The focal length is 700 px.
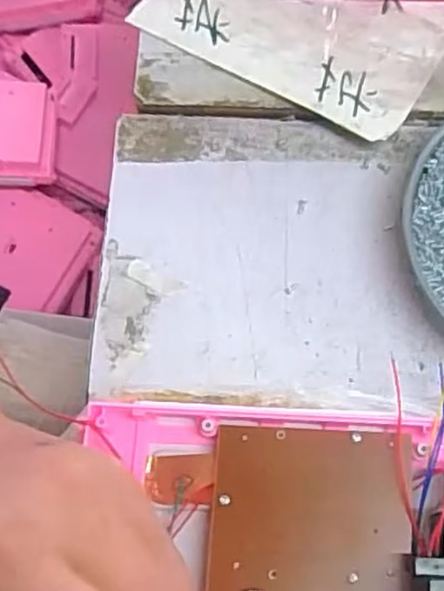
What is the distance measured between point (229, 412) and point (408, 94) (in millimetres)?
183

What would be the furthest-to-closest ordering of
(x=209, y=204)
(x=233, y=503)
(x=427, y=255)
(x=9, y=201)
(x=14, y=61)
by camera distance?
1. (x=14, y=61)
2. (x=9, y=201)
3. (x=209, y=204)
4. (x=427, y=255)
5. (x=233, y=503)

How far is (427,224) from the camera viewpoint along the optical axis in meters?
0.311

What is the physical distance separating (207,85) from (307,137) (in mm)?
54

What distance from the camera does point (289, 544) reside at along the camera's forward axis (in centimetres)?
24.1

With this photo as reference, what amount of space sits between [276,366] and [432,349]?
2.78 inches

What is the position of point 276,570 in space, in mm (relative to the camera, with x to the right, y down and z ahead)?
(19, 98, 239)

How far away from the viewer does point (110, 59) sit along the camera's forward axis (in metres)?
0.893

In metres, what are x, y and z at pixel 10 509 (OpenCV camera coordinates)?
(-0.046, 0.048, 0.157)

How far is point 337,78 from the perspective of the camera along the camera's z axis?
13.64 inches

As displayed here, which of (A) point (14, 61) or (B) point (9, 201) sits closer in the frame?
(B) point (9, 201)

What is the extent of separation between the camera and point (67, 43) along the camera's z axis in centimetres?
89.9

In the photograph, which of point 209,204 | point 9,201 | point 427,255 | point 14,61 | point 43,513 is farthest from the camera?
point 14,61

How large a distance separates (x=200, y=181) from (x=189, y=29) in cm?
8.0

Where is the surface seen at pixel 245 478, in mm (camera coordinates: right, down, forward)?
(9, 67, 251)

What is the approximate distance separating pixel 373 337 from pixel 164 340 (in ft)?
0.308

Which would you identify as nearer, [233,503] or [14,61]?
[233,503]

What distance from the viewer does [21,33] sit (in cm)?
92.0

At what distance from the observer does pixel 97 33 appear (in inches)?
35.28

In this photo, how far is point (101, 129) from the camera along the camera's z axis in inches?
32.15

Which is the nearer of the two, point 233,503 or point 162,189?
point 233,503

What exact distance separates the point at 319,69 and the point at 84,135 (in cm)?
49.7

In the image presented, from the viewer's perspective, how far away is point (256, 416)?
10.26 inches
